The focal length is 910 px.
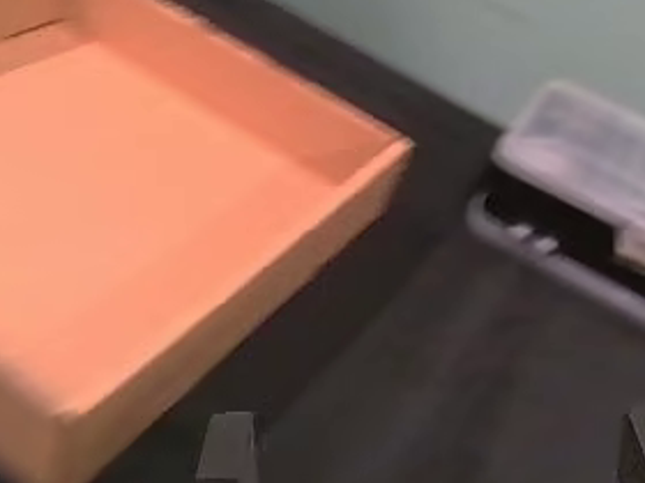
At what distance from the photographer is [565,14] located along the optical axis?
0.728 m

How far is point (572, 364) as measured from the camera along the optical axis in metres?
0.375

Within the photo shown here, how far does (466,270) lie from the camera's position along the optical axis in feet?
1.323

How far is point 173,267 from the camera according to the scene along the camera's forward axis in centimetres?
35.3

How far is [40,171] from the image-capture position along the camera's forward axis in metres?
0.372

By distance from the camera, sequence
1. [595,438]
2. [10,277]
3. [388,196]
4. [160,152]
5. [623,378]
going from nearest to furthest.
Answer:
[10,277]
[595,438]
[623,378]
[160,152]
[388,196]

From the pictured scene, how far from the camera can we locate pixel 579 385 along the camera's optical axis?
368 mm

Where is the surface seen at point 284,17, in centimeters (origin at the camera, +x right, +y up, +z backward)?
(-2.3, 13.4, -53.1)

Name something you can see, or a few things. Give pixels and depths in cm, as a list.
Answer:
- box [31, 192]: 36.1 cm

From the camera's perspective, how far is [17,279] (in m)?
0.327

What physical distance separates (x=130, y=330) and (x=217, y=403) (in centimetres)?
4.1

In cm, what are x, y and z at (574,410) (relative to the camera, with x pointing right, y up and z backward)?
(9.8, -6.5, -35.7)

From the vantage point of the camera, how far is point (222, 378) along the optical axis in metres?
0.323

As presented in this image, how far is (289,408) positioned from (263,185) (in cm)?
12.0

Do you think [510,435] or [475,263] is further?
[475,263]

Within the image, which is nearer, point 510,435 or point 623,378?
point 510,435

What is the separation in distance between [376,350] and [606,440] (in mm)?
94

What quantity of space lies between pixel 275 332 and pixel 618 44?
492 mm
